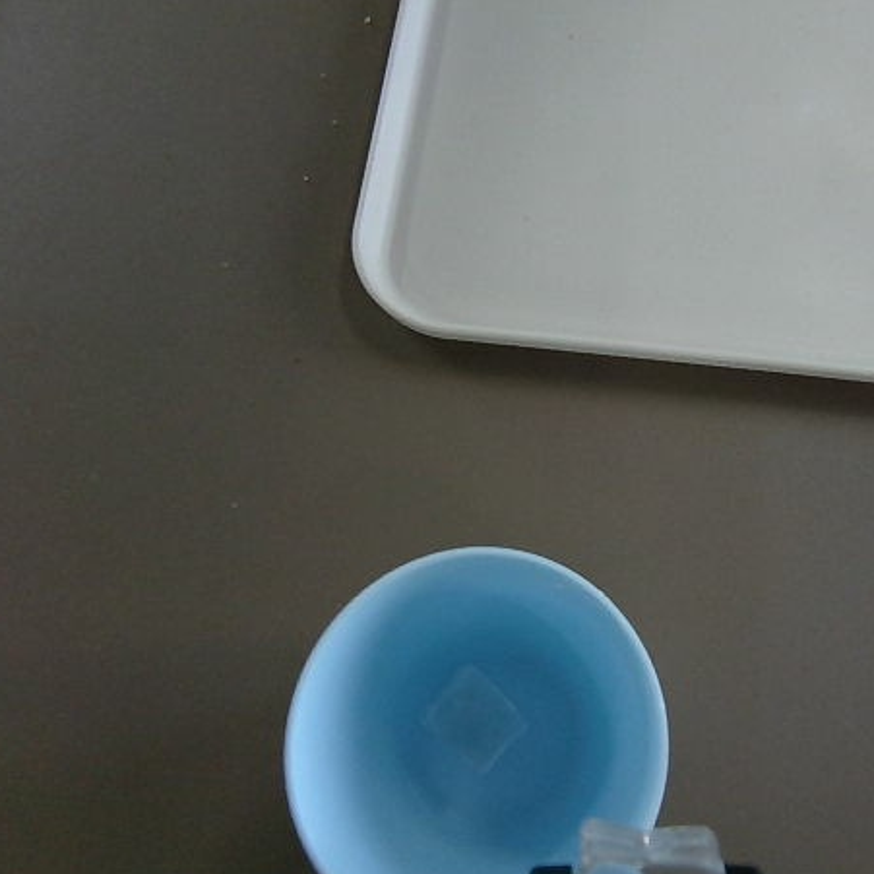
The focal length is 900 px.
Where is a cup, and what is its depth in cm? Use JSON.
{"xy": [477, 710], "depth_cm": 25.5}
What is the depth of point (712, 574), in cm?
27.6
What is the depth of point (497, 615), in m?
0.223
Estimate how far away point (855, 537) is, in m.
0.281
